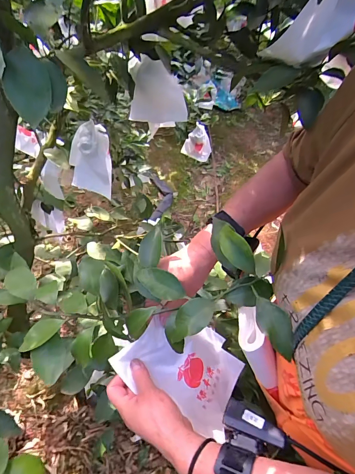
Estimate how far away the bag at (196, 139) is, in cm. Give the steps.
Endpoints: (204, 125), (189, 157)
True size ≈ 16.1 cm
Size in the image = √((204 − 189)² + (157 − 125)²) = 35 px
Focal length ≈ 310 px
Distance = focal length × true size ÷ size in the image = 310 × 16.1 ÷ 35 = 142.6 cm
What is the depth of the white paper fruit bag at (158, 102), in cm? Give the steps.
Endpoints: (148, 57), (148, 140)
True size ≈ 16.7 cm
Size in the image = 140 − 57 = 83 px
Distance = focal length × true size ÷ size in the image = 310 × 16.7 ÷ 83 = 62.4 cm
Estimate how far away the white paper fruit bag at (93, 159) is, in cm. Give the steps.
Endpoints: (90, 119), (90, 191)
True size ≈ 17.0 cm
Size in the image = 191 − 119 = 72 px
Distance = focal length × true size ÷ size in the image = 310 × 17.0 ÷ 72 = 73.2 cm
